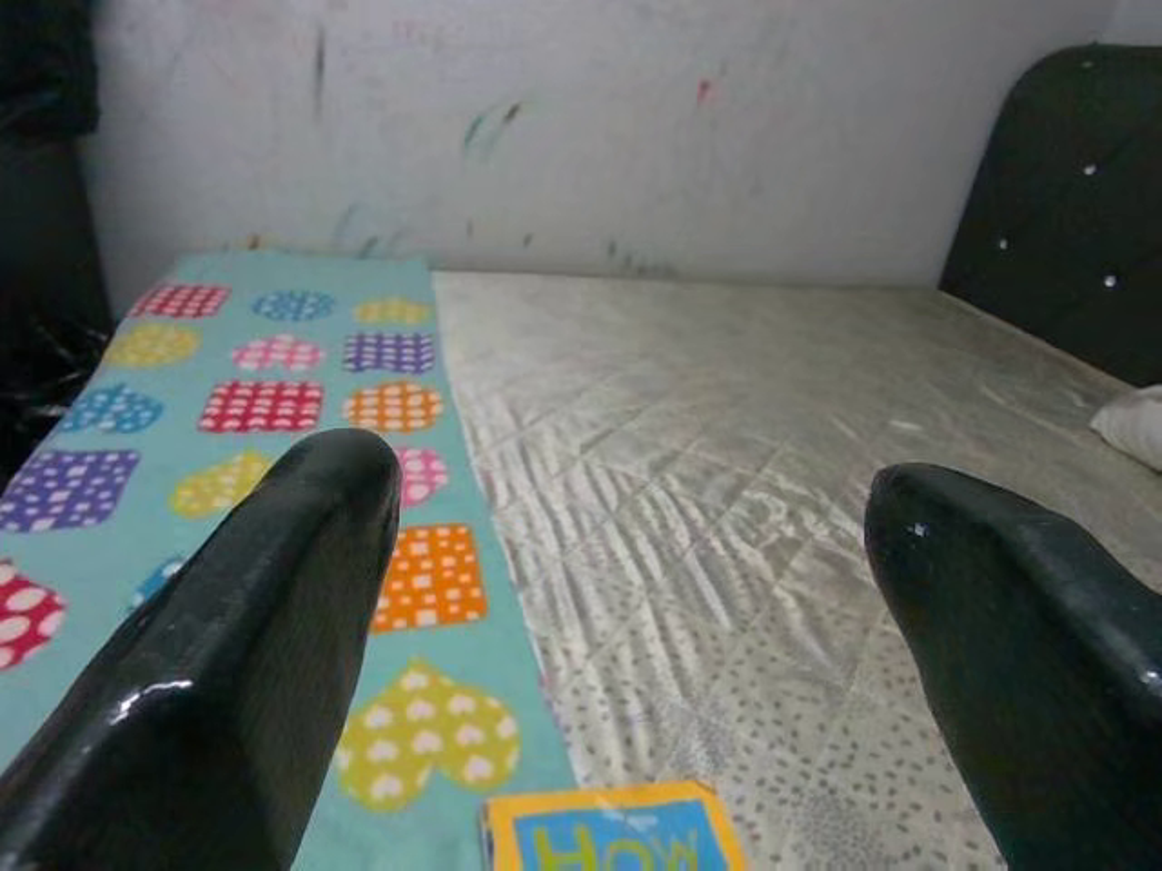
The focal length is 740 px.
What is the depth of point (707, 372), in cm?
111.6
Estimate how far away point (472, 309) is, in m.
1.208
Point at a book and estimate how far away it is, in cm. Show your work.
Pixel: (656, 826)
Edge pixels: (482, 825), (728, 825)
Size in the image = 728 - 482 = 246 px
Real size: about 15.5 cm
Distance = focal length * real size / size in the image = 740 * 15.5 / 246 = 46.6 cm
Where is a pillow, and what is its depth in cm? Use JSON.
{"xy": [1128, 421], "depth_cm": 105.2}
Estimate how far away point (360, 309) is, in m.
1.132
